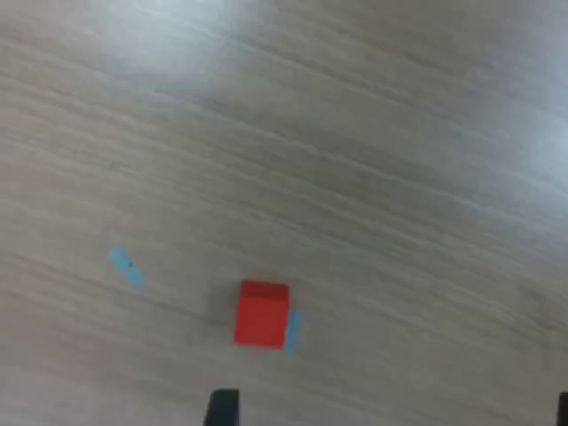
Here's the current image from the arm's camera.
Question: From the camera, how far is pixel (231, 108)?
(1) 28 cm (2) 44 cm
Answer: (1) 28 cm

Question: From the camera, how far is pixel (504, 148)?
(1) 52 cm (2) 28 cm (3) 15 cm (4) 8 cm
Answer: (2) 28 cm

Question: From the camera, how far is pixel (518, 336)?
(1) 5 cm (2) 30 cm (3) 17 cm (4) 9 cm
Answer: (2) 30 cm

Question: From the camera, how far is pixel (228, 235)?
(1) 29 cm (2) 58 cm
Answer: (1) 29 cm

